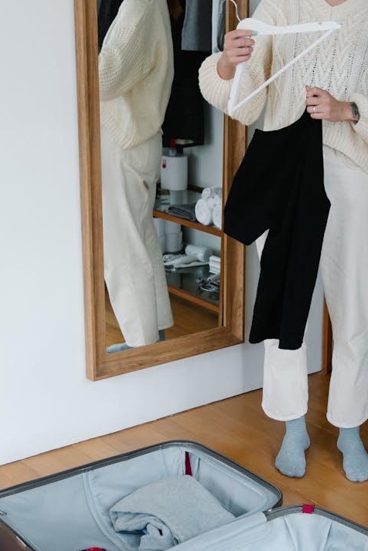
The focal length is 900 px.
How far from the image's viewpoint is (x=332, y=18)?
89.9 inches

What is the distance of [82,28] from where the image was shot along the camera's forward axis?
234cm

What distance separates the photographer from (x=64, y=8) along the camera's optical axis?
2337 millimetres

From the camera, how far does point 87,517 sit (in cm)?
223

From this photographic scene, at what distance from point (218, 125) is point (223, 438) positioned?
948 millimetres

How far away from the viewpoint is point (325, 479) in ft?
8.17

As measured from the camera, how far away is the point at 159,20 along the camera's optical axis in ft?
8.05

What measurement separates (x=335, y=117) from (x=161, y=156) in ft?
1.91

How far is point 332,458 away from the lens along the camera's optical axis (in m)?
2.62

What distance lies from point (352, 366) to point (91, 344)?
0.74 metres

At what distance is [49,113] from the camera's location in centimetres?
238

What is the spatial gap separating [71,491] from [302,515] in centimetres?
59

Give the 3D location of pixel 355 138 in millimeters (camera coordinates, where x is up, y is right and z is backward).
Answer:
(351, 438, -2293)

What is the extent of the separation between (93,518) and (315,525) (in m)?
0.55

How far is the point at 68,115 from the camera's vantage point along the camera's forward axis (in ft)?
7.93

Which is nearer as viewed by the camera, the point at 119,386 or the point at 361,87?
the point at 361,87

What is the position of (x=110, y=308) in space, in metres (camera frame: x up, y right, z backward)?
(-0.10, -0.21, -2.61)

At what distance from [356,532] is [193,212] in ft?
3.58

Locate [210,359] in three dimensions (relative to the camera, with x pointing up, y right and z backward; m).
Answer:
(-0.27, 0.09, -2.92)
